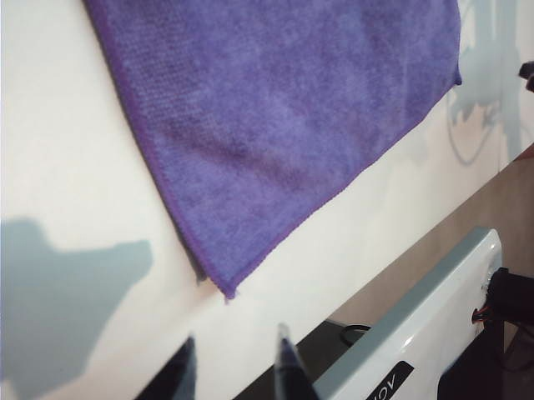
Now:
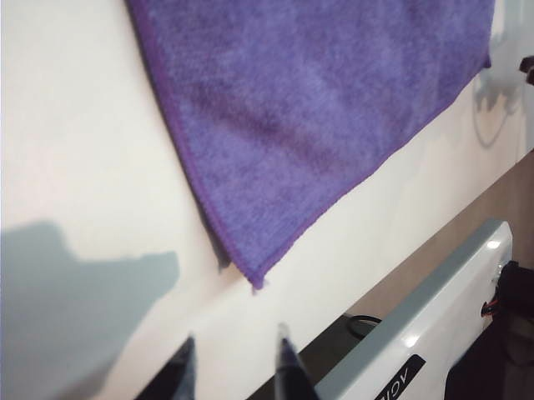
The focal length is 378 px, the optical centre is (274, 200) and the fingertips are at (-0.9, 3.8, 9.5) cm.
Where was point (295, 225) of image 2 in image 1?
[268, 240]
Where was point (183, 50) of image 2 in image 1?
[155, 92]
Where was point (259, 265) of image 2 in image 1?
[232, 277]
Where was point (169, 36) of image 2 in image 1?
[142, 81]
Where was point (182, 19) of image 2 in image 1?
[152, 66]
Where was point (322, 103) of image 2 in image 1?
[289, 129]
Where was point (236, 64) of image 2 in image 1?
[203, 101]
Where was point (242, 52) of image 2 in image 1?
[208, 91]
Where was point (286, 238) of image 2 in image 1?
[259, 252]
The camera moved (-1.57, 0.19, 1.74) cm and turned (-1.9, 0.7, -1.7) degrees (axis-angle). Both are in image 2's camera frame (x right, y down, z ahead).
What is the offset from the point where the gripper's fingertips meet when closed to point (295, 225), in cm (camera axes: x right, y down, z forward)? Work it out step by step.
In image 1: (268, 240)
Lens distortion: small
Corrected for the turn = (268, 240) rotated by (1.9, -0.7, 1.7) degrees = (262, 227)
Parallax in x = 262 − 295 = -33 px
Pixels from centre = 262 − 274 = -12 px
Depth = (focal length × move right − pixels from centre × move ahead) ÷ parallax = (378 × (-1.57) − (-12) × 1.74) ÷ (-33) = (-593.46 − (-20.88)) ÷ (-33) = -572.58 ÷ (-33) = 17.4 cm
Right of the camera = (x − centre x) × depth ÷ focal length = (295 − 274) × 17.4 ÷ 378 = 1.0 cm
Down from the camera = (y − centre y) × depth ÷ focal length = (225 − 200) × 17.4 ÷ 378 = 1.2 cm
From the fingertips = (right, down, depth) − fingertips = (1.0, 1.2, 17.4) − (-0.9, 3.8, 9.5) = (1.9, -2.6, 7.9) cm
Would closing now pinch that exact spot? no
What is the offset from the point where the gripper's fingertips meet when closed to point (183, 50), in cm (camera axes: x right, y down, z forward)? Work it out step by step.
In image 1: (155, 92)
Lens distortion: small
Corrected for the turn = (155, 92) rotated by (1.9, -0.7, 1.7) degrees = (152, 74)
Parallax in x = 152 − 183 = -31 px
Pixels from centre = 152 − 274 = -122 px
Depth = (focal length × move right − pixels from centre × move ahead) ÷ parallax = (378 × (-1.57) − (-122) × 1.74) ÷ (-31) = (-593.46 − (-212.28)) ÷ (-31) = -381.18 ÷ (-31) = 12.3 cm
Right of the camera = (x − centre x) × depth ÷ focal length = (183 − 274) × 12.3 ÷ 378 = -3.0 cm
Down from the camera = (y − centre y) × depth ÷ focal length = (50 − 200) × 12.3 ÷ 378 = -4.9 cm
From the fingertips = (right, down, depth) − fingertips = (-3.0, -4.9, 12.3) − (-0.9, 3.8, 9.5) = (-2.1, -8.7, 2.8) cm
Would closing now pinch that exact spot? no
